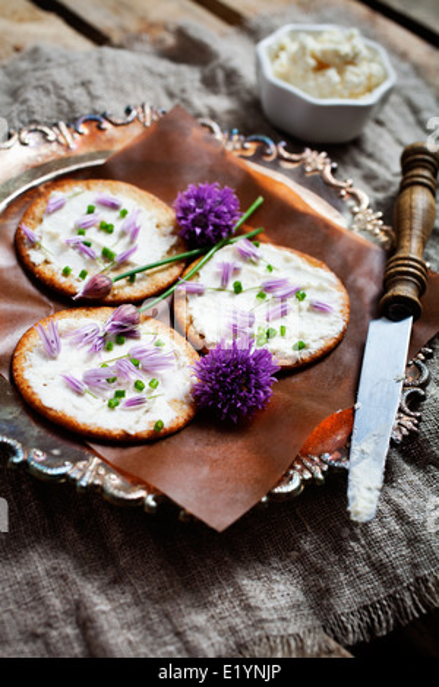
the white ceramic bowl at (309,107) width, estimated: 60 millimetres
the cracker with cream cheese at (107,374) aperture needed: 67 millimetres
true width of the purple chive flower at (234,380): 32 millimetres
more remote of the purple chive flower at (234,380) and the white ceramic bowl at (309,107): the white ceramic bowl
